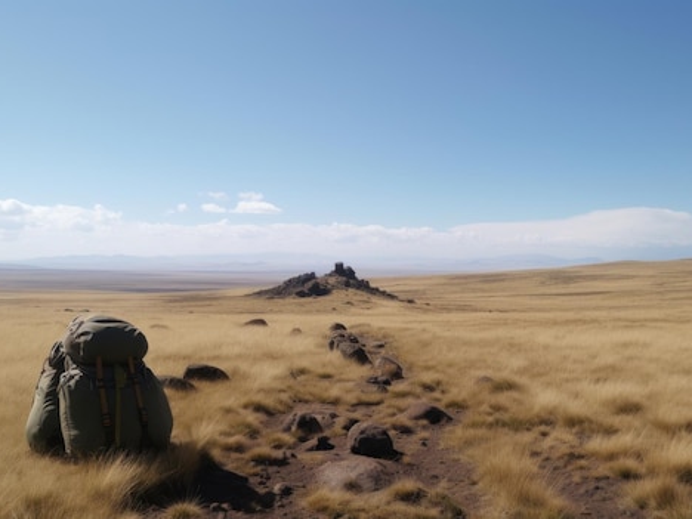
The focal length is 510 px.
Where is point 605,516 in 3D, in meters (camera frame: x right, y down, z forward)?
(2.86, 2.83, 5.42)

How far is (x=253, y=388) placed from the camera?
11.3 m

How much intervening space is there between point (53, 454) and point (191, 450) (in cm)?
167

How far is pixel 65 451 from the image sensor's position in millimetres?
6759

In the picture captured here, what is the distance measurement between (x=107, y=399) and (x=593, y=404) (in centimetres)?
836

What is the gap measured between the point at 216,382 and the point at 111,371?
547cm

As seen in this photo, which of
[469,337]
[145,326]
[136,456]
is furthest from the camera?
[145,326]

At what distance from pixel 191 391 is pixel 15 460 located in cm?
443

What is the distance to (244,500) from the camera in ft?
19.8

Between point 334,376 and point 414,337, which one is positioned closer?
point 334,376

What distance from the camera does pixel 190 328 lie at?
27110 millimetres

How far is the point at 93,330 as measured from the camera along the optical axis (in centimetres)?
661

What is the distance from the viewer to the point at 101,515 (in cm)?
507

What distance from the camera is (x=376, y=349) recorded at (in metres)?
20.4

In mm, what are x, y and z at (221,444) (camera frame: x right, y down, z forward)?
(-1868, 2792, 7756)

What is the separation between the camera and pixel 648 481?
585 centimetres

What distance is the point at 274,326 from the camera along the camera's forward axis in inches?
1190

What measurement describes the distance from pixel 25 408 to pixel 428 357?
452 inches

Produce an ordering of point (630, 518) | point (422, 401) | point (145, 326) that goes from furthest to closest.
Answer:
point (145, 326), point (422, 401), point (630, 518)

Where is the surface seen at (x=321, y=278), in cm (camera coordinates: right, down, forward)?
(-341, 285, 7350)

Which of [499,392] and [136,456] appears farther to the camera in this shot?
[499,392]

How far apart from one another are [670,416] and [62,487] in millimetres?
8918

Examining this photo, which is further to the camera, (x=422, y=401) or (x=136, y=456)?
(x=422, y=401)
